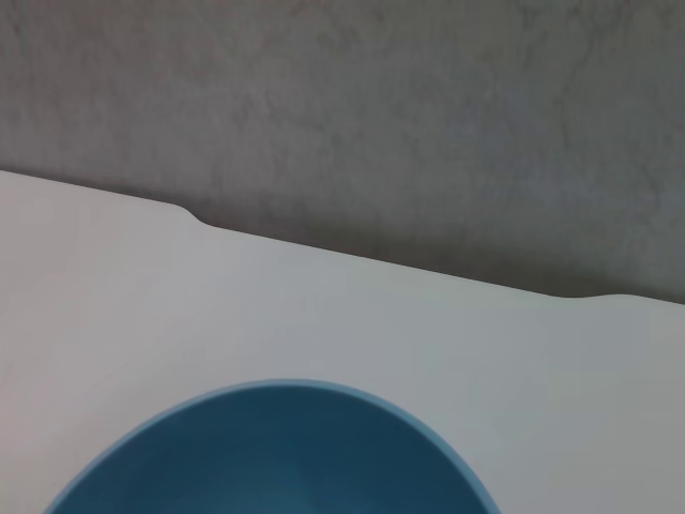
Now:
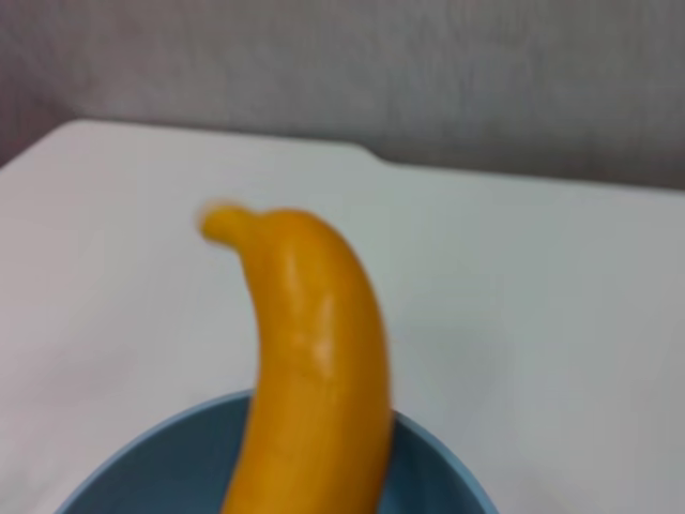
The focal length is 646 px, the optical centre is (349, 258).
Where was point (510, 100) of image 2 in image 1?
[315, 177]
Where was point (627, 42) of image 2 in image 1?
[406, 140]
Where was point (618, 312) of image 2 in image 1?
[370, 354]
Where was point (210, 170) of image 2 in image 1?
[26, 206]
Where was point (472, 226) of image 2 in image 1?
[267, 278]
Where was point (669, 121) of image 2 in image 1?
[437, 211]
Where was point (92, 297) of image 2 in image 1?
out of view
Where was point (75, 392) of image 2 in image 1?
out of view
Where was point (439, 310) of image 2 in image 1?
[219, 342]
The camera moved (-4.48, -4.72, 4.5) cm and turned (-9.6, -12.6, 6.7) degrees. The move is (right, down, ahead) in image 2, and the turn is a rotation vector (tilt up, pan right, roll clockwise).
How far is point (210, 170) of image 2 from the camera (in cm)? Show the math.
In image 1: (26, 206)
Lens distortion: small
Corrected for the turn = (26, 206) rotated by (9.6, 12.6, -6.7) degrees = (174, 131)
Parallax in y = 131 - 170 = -39 px
Pixels from centre = 131 - 258 = -127 px
Depth = (focal length × move down - pixels from centre × move ahead) / parallax = (646 × (-4.72) - (-127) × 4.5) / (-39) = (-3049.12 - (-571.5)) / (-39) = -2477.62 / (-39) = 63.5 cm
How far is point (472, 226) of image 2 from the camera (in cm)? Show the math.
In image 1: (267, 278)
Lens distortion: small
Corrected for the turn = (267, 278) rotated by (9.6, 12.6, -6.7) degrees = (406, 170)
Parallax in x = 406 - 472 = -66 px
Pixels from centre = 406 - 349 = 57 px
Depth = (focal length × move right - pixels from centre × move ahead) / parallax = (646 × (-4.48) - 57 × 4.5) / (-66) = (-2894.08 - 256.5) / (-66) = -3150.58 / (-66) = 47.7 cm
